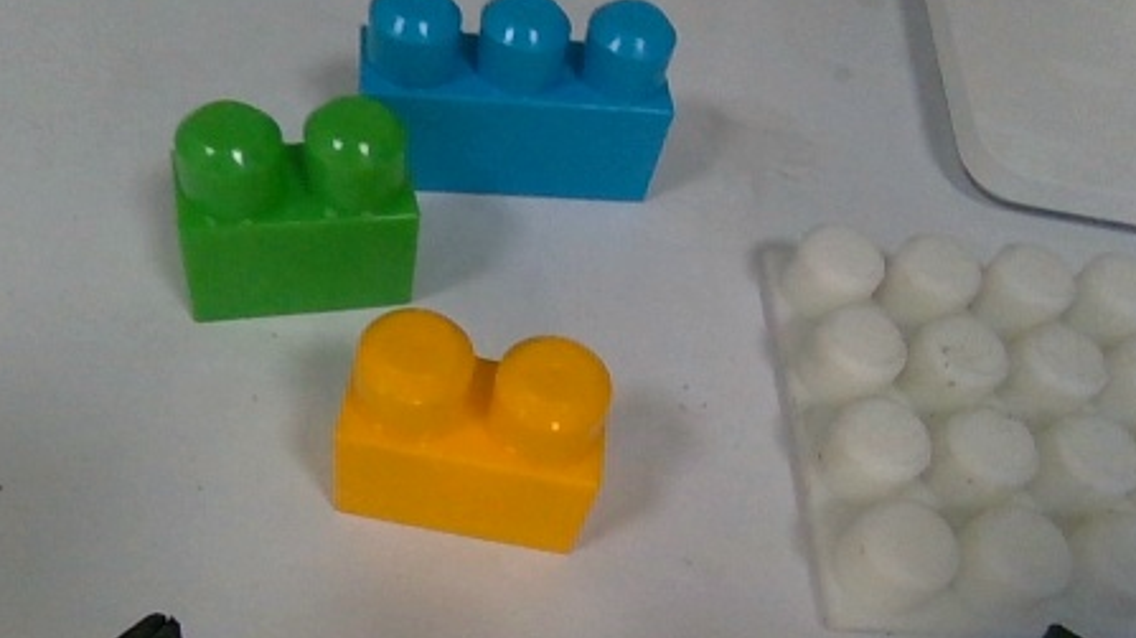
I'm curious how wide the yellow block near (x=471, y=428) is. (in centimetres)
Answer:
Best guess: 6.1 cm.
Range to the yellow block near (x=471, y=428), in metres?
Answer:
Roughly 0.236 m.
